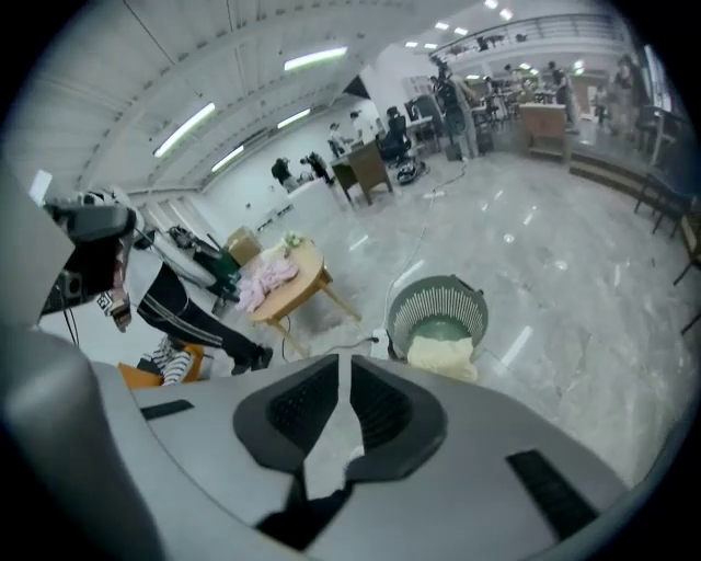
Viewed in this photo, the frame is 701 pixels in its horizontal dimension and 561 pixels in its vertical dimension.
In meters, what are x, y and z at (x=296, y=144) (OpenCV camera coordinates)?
(-1.640, -4.288, 4.439)

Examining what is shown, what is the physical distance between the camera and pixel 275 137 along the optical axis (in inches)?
163.56

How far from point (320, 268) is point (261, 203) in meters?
5.774

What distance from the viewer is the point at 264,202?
5133 millimetres

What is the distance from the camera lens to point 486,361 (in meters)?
0.548

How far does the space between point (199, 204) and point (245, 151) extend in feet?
7.569

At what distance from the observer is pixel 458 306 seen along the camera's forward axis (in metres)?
0.637

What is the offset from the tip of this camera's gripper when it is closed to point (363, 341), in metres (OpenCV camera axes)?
(0.100, 0.322, 0.810)

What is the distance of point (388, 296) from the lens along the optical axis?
1.060 meters

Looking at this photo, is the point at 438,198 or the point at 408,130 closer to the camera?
the point at 438,198

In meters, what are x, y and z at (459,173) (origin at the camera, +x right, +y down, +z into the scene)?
(1.516, -1.382, 1.778)

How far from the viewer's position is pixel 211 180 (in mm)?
4173

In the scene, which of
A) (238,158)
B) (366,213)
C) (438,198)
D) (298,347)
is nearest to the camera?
(298,347)

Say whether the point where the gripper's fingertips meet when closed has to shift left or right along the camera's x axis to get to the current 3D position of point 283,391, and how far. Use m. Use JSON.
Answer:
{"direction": "left", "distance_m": 0.019}

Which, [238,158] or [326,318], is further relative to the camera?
[238,158]

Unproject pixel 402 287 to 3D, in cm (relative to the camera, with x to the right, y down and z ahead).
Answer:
(36.3, 7.5, 105.1)

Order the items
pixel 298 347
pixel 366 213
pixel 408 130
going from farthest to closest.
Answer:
pixel 408 130 → pixel 366 213 → pixel 298 347

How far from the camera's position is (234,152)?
3872 millimetres

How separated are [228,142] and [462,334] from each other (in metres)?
6.137

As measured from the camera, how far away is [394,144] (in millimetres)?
2807

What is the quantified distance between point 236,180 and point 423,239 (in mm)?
6100

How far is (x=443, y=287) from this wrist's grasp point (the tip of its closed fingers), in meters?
0.668

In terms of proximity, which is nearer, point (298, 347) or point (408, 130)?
point (298, 347)

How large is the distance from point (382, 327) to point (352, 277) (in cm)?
54.7

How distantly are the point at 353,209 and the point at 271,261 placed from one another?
1.946 meters

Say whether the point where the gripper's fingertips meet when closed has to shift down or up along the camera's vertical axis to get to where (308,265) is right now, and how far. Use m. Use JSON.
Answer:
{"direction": "up", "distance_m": 0.107}

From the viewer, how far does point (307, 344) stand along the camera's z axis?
3.577 feet
